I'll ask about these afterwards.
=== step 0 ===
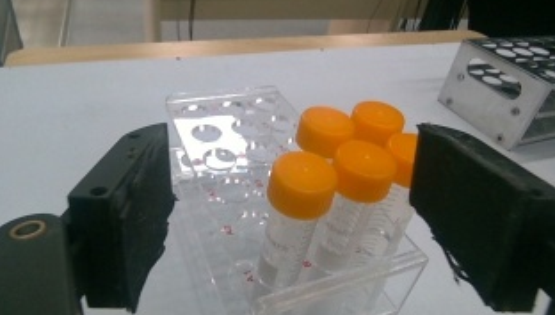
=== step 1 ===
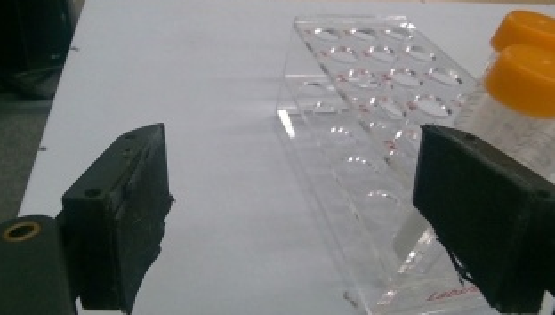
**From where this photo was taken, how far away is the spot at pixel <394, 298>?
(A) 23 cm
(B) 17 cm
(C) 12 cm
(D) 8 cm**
B

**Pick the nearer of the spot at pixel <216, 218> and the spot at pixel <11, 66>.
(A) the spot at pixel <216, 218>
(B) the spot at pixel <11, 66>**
A

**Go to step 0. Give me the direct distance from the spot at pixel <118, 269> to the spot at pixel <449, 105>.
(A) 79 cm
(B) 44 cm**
B

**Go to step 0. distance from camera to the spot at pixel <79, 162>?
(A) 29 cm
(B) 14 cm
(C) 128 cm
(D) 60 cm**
A

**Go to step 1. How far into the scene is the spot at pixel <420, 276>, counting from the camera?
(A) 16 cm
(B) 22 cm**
A

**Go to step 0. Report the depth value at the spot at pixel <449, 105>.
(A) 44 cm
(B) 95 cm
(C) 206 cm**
A

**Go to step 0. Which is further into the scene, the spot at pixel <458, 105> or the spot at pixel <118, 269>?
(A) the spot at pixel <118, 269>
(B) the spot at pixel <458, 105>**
B

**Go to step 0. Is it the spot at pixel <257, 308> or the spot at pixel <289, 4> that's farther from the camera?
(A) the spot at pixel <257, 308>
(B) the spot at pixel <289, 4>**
B

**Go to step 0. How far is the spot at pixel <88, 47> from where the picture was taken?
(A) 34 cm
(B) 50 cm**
B

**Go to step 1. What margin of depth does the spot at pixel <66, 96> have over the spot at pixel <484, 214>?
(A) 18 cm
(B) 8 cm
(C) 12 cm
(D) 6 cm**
A

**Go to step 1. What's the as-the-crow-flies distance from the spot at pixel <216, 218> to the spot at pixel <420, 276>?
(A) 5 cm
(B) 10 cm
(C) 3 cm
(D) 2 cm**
B

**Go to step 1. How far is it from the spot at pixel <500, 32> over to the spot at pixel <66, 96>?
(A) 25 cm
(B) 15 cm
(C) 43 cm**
A

